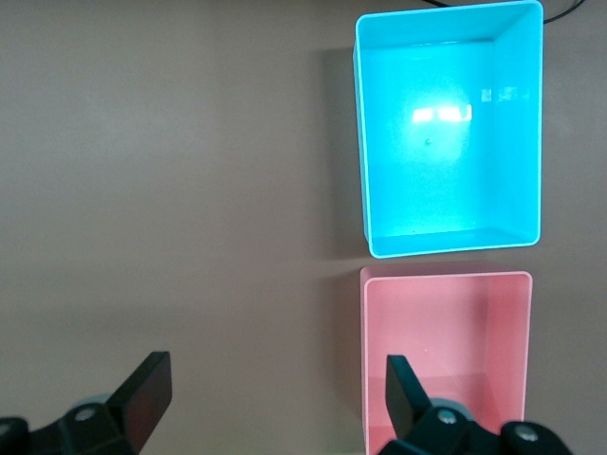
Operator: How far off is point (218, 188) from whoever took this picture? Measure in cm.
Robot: about 59.8cm
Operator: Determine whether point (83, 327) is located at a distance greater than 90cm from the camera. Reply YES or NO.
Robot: NO
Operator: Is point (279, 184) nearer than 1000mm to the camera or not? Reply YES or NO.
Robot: YES
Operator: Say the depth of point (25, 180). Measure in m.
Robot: about 0.594m
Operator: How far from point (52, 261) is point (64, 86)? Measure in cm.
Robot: about 28.6cm
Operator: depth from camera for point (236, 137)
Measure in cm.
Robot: about 58.7cm
